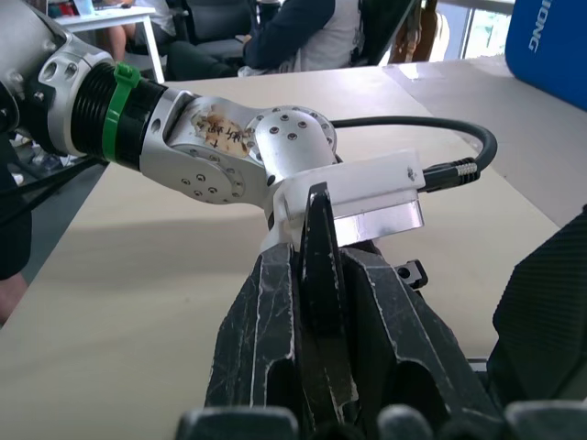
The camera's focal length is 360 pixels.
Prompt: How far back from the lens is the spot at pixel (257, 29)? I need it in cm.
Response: 127.0 cm.

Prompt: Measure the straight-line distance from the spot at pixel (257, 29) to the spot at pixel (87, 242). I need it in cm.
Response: About 121.1 cm apart.

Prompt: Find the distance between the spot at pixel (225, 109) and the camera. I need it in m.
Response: Somewhere near 0.209 m.

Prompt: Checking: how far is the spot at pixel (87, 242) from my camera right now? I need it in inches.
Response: 10.9 in, roughly.

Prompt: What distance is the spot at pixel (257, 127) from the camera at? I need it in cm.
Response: Close to 20.1 cm.

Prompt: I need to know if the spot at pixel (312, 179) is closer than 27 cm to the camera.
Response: Yes.

